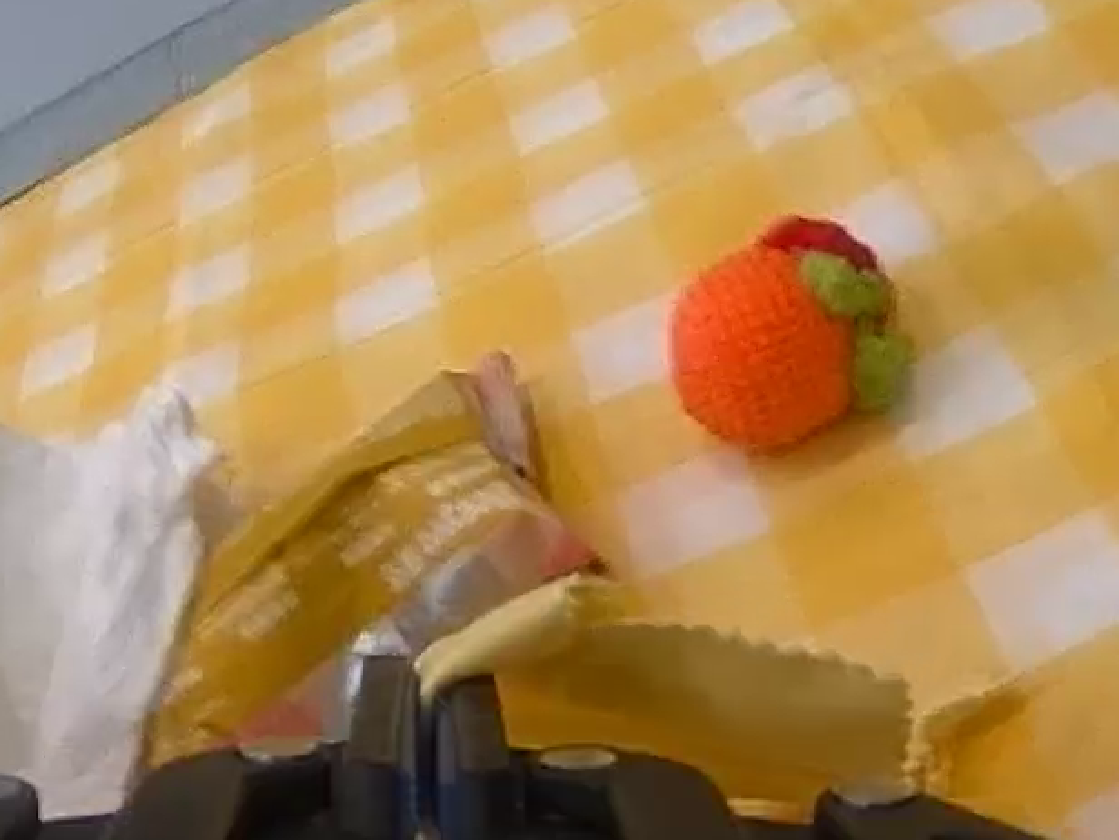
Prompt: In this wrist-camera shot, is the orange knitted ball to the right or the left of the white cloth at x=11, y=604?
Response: right

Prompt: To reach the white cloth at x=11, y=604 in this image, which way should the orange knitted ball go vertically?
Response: down

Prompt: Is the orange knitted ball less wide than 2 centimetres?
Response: nope

